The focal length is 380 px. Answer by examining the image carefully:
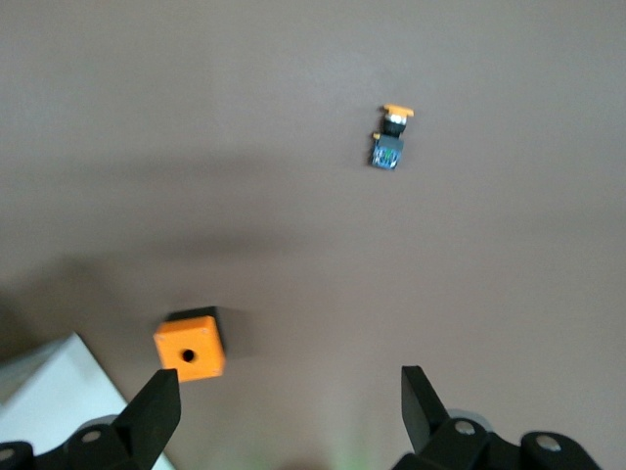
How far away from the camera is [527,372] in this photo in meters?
0.63

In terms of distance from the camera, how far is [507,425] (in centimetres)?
66.4

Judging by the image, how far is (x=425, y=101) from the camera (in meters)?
0.49

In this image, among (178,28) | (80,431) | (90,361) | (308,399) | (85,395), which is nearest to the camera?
(80,431)

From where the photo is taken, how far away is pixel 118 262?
53.2cm

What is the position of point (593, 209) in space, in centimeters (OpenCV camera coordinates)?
(40.8, -4.0, 55.0)

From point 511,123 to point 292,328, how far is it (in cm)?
42.4

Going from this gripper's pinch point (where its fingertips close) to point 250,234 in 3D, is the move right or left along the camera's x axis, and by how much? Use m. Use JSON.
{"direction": "left", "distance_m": 0.079}

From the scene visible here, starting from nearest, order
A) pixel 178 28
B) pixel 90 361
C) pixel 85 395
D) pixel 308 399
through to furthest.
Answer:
pixel 178 28 → pixel 85 395 → pixel 90 361 → pixel 308 399

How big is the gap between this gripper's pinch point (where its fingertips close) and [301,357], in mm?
452

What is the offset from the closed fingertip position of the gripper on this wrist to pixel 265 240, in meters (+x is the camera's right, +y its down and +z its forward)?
(-0.059, -0.054, 0.371)

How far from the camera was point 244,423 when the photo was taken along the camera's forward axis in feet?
2.06

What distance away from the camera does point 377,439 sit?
656 mm

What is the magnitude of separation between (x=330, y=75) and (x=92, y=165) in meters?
0.33

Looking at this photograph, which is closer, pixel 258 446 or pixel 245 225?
pixel 245 225

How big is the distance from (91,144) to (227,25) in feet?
0.75

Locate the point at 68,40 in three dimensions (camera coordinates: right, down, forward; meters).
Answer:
(-0.293, -0.233, 0.446)

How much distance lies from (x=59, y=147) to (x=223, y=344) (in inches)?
13.77

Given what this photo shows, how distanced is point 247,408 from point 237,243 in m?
0.29

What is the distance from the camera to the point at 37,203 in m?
0.50

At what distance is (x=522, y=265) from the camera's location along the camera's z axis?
57.1cm

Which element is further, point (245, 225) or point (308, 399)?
point (308, 399)

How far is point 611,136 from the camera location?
52.0 cm

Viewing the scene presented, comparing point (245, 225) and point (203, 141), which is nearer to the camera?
point (203, 141)

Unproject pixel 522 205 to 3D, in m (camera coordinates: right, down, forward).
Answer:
(0.299, -0.045, 0.542)

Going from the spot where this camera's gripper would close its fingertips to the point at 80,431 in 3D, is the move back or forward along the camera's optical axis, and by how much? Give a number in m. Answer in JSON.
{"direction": "back", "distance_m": 0.058}

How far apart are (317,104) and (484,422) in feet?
1.98
